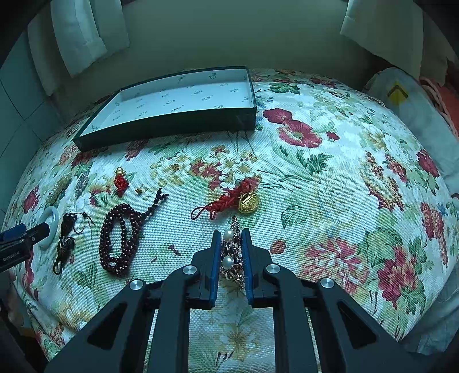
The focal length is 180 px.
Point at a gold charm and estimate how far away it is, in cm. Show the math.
Location: (249, 201)
Edge pixels: (248, 192), (248, 213)
Size in pixels = 213 − 192 = 21 px
Actual size ≈ 1.9 cm
Distance from the camera = focal length × actual size / size in pixels = 180 × 1.9 / 21 = 16.3 cm
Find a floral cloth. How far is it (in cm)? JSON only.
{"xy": [356, 206], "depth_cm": 15.3}
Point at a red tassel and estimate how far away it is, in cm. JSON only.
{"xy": [230, 200], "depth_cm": 15.4}
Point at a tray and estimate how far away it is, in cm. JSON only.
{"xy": [204, 100], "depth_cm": 28.6}
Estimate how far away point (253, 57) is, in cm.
47.0
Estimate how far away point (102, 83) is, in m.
0.454
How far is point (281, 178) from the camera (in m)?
0.179
